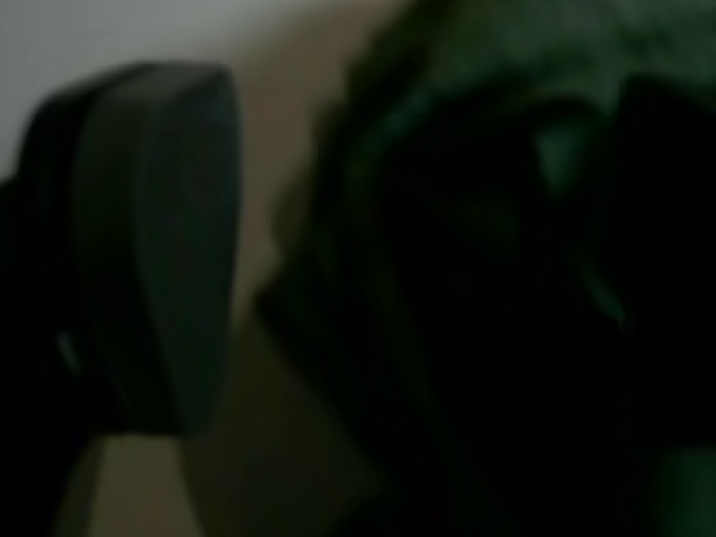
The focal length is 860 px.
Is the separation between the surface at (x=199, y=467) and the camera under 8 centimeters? No.
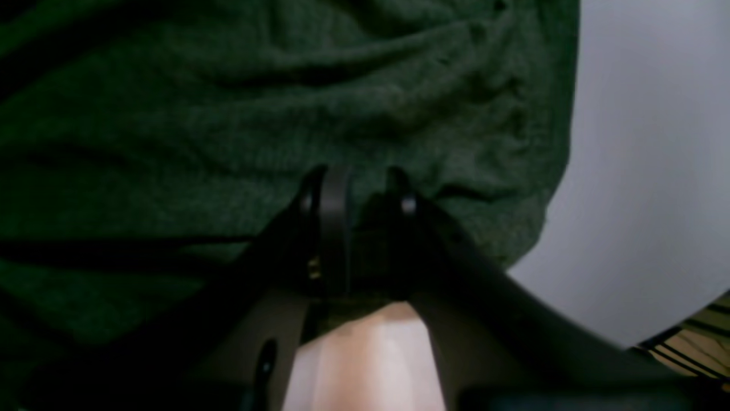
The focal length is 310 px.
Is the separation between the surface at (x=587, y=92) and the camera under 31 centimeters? Yes.
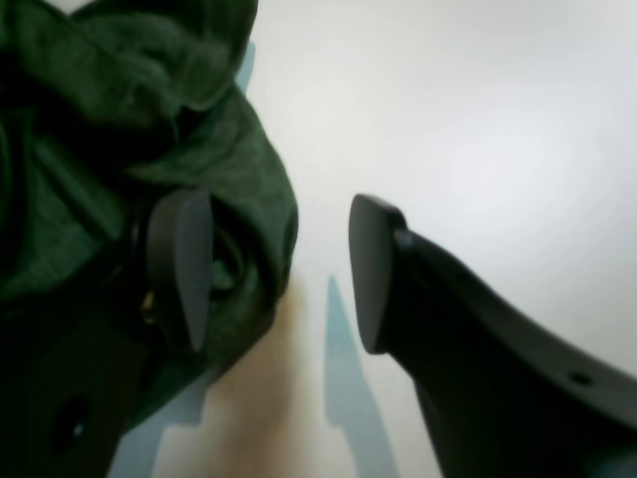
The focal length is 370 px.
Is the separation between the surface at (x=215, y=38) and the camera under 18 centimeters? Yes.
